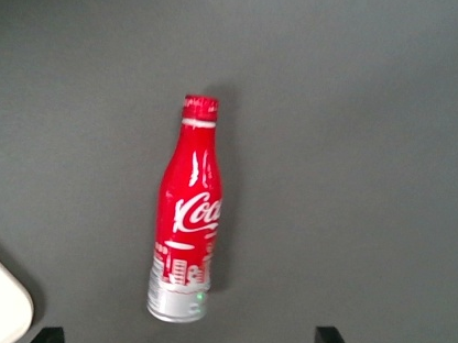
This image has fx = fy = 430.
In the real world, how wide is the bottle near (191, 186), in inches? 2.0in
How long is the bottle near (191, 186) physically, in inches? Maybe 7.4in.
